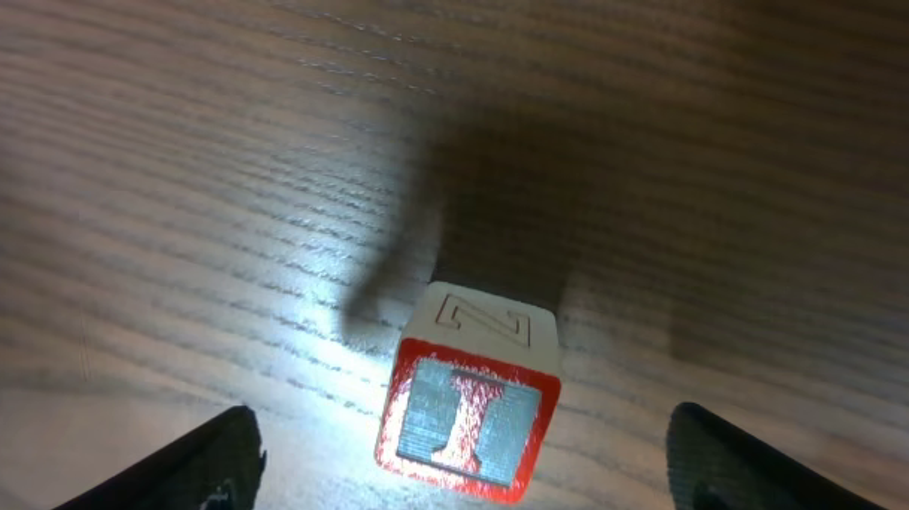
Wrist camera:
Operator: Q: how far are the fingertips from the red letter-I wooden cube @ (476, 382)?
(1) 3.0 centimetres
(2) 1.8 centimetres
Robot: 2
